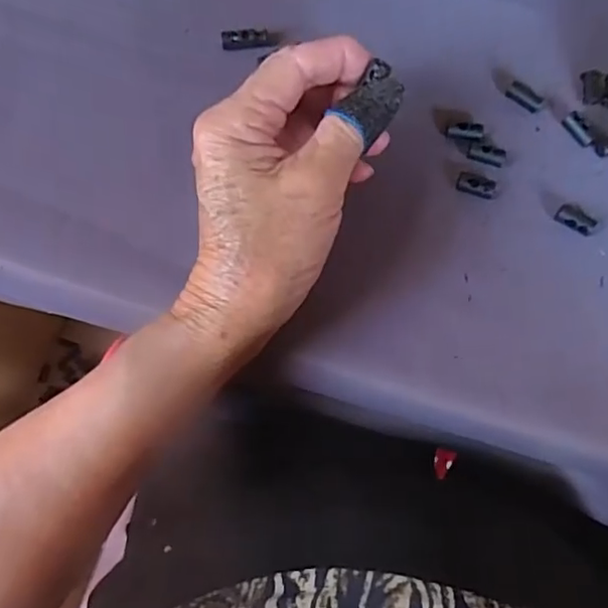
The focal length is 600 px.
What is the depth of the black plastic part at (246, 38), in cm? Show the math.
Endpoints: (221, 41), (278, 36)
True size ~ 3.0 cm
Size in the image = sqrt((278 - 221)**2 + (41 - 36)**2) = 57 px
Distance = focal length * true size / size in the image = 600 * 3.0 / 57 = 31.6 cm
